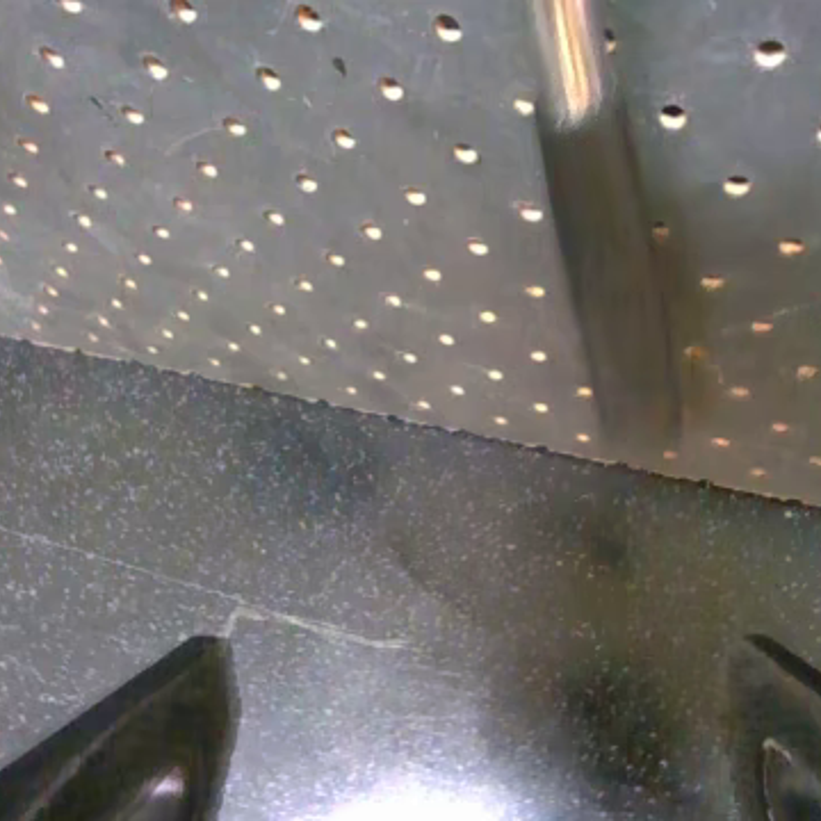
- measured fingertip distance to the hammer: 3.5 inches
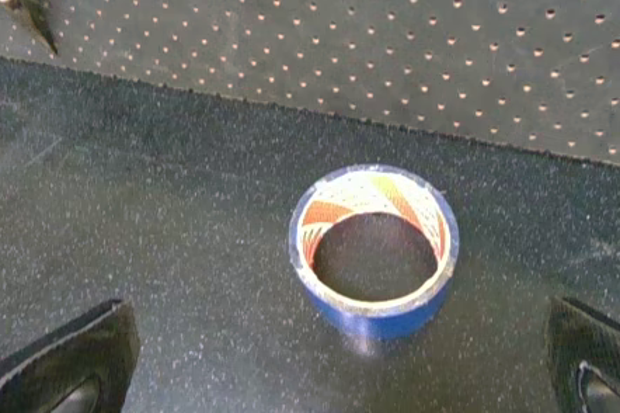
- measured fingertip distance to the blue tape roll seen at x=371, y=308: 5.2 inches
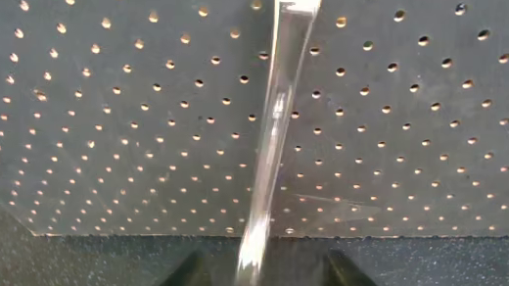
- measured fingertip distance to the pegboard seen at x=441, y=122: 5.8 inches
